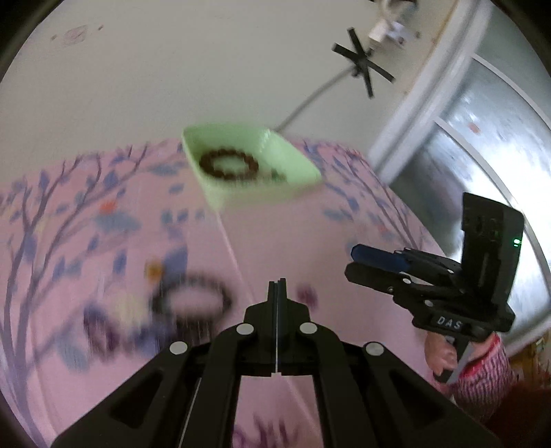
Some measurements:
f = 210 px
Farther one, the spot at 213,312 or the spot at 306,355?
the spot at 213,312
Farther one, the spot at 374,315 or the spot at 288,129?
the spot at 288,129
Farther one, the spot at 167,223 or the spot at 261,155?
the spot at 261,155
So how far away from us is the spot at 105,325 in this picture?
12.5 centimeters
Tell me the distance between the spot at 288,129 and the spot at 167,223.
31.5 centimeters
